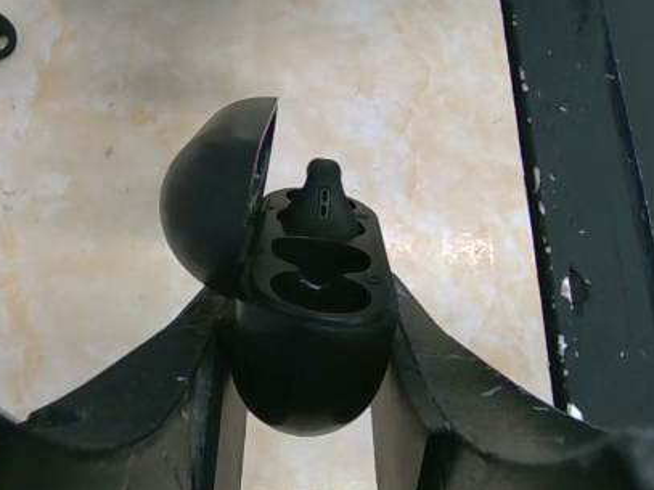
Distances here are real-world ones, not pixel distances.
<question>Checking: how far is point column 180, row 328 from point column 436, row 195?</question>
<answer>About 27.6 centimetres.</answer>
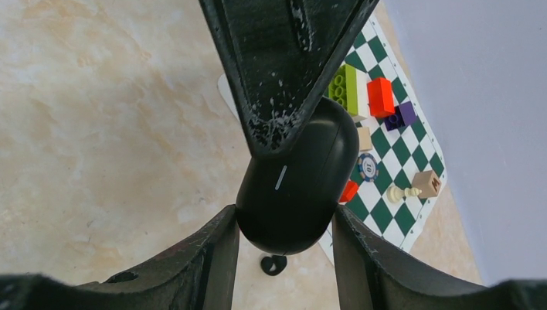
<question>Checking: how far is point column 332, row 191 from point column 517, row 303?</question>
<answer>About 9.8 centimetres.</answer>
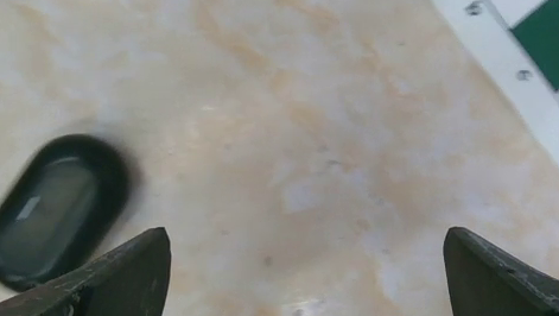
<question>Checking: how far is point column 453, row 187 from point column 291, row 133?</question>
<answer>About 7.7 centimetres.</answer>
